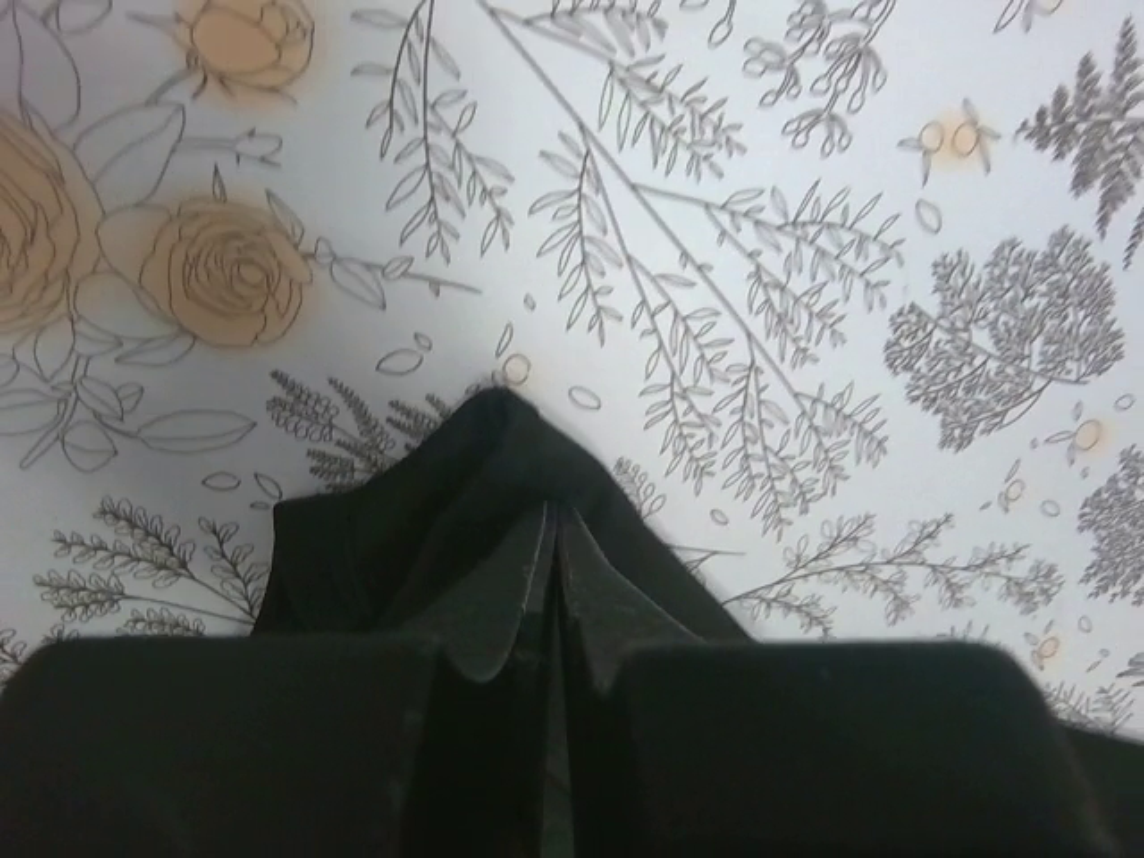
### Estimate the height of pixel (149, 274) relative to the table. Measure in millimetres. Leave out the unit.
0

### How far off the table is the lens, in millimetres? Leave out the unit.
139

